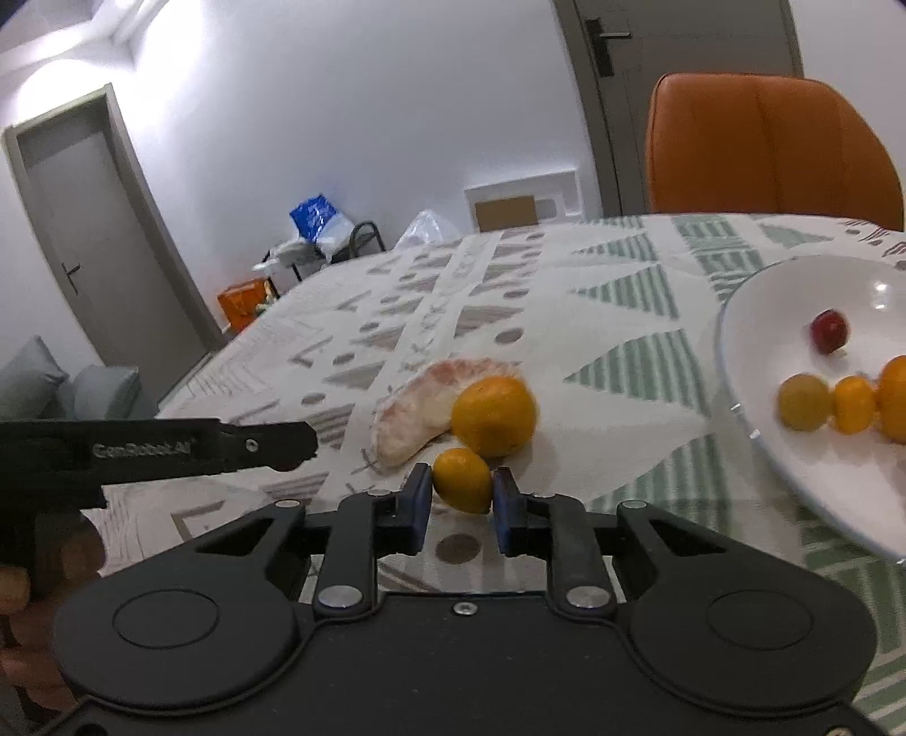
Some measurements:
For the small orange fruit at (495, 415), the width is 3.8 cm.
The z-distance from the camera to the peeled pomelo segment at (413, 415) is 21.5 cm.
